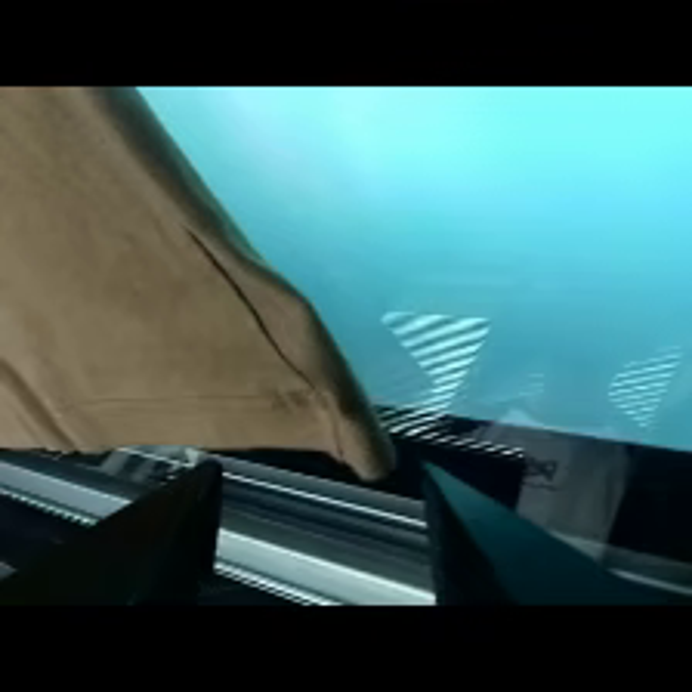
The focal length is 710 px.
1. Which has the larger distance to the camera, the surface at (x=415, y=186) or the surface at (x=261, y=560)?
the surface at (x=261, y=560)
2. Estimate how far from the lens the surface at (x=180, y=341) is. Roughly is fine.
22 cm
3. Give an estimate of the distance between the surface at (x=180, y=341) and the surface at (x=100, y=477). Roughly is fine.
14 cm
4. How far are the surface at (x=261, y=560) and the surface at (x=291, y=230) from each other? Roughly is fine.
18 cm
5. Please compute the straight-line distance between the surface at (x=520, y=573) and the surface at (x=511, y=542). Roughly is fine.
1 cm
